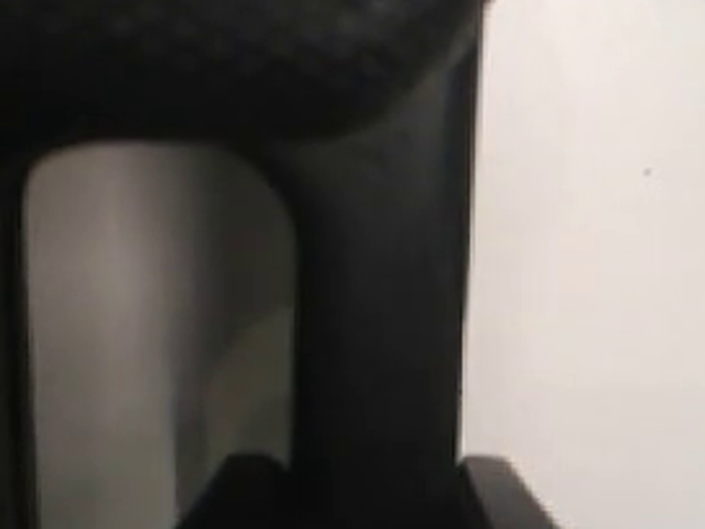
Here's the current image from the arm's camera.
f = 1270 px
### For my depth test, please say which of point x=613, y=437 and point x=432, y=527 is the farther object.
Point x=613, y=437

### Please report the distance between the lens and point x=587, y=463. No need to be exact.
16 cm

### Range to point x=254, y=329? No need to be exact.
14 cm

